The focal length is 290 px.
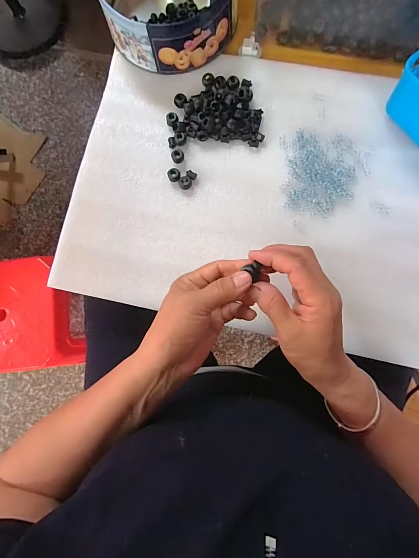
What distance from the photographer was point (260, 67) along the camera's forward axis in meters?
0.397

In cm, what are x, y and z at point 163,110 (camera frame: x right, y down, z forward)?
(-6.5, -23.9, 39.2)

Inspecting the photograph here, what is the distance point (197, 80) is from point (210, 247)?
238mm

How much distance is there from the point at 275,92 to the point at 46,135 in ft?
2.972

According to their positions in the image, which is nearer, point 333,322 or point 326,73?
point 333,322

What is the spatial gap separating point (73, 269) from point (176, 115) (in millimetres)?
250

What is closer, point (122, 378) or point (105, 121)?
point (122, 378)

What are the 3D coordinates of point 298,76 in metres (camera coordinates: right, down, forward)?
(0.125, -0.285, 0.394)

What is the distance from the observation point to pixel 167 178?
0.387 m

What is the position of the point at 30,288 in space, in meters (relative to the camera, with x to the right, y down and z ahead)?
(-0.400, 0.019, 0.625)

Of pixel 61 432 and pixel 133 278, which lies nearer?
pixel 61 432

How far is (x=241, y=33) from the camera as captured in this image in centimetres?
41.1

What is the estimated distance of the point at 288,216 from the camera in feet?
1.234

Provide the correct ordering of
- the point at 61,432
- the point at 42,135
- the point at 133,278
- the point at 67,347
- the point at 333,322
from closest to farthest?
the point at 333,322 < the point at 61,432 < the point at 133,278 < the point at 67,347 < the point at 42,135

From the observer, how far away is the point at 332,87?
15.24 inches

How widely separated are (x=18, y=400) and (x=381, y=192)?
1074mm

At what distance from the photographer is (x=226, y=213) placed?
0.381 meters

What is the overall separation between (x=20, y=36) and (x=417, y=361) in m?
1.450

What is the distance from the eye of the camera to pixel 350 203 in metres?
0.374

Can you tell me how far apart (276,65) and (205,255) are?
0.956 feet

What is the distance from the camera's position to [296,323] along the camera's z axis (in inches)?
9.89

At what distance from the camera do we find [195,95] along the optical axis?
386mm

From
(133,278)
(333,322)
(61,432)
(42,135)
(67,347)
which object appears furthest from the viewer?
(42,135)
